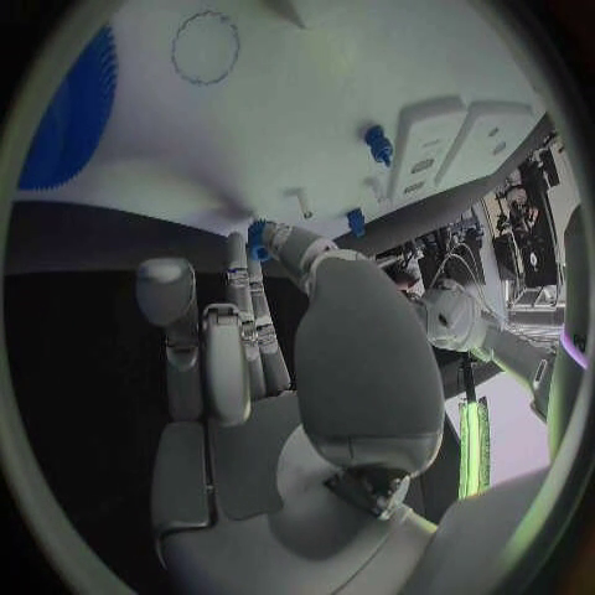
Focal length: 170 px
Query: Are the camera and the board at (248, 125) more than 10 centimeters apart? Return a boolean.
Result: False
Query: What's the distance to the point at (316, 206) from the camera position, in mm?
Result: 153 millimeters.
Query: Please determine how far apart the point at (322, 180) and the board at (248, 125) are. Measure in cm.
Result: 7.3 centimeters.
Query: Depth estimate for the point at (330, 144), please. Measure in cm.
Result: 8.6 centimeters.
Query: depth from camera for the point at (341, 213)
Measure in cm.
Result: 18.3 centimeters.
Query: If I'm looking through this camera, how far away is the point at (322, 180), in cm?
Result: 11.9 centimeters.
